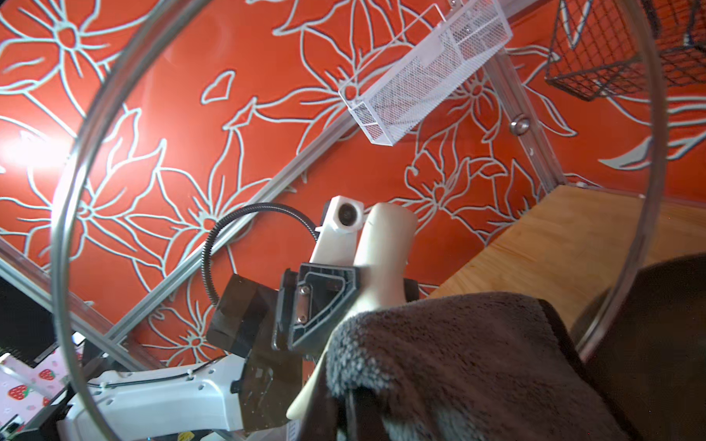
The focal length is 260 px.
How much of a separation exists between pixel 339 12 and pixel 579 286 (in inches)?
24.96

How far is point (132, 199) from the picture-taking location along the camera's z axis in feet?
1.731

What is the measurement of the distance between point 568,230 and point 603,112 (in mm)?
206

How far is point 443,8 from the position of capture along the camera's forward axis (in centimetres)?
54.3

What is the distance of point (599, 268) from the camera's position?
1.468 feet

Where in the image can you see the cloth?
[462, 351]

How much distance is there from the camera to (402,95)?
1.359 feet

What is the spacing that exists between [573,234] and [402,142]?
376 mm

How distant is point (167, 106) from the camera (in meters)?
0.497

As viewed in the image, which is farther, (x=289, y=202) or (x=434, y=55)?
(x=289, y=202)

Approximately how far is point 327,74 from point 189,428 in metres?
0.570

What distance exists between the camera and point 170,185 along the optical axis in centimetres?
53.4

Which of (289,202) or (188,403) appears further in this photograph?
(289,202)

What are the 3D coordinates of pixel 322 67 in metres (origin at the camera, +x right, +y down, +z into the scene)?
(-0.065, -0.295, 0.530)

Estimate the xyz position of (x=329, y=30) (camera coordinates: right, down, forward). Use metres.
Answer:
(-0.048, -0.357, 0.516)

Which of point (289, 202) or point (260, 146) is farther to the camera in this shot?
point (289, 202)

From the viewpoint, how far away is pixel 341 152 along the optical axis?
1.910 feet

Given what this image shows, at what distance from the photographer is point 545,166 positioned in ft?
2.130
